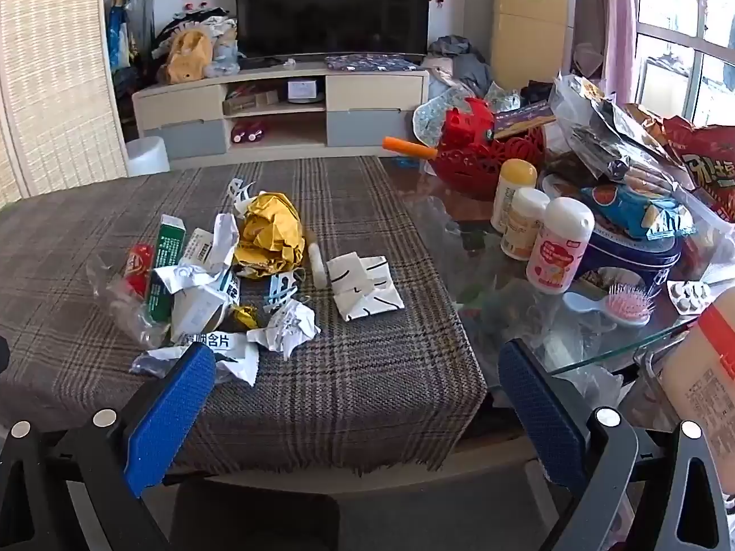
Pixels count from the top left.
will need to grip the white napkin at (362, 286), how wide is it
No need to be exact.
Looks like 62 mm.
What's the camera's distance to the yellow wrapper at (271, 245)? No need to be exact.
Around 313 mm.
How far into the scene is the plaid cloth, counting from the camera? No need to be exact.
Maybe 269 mm.
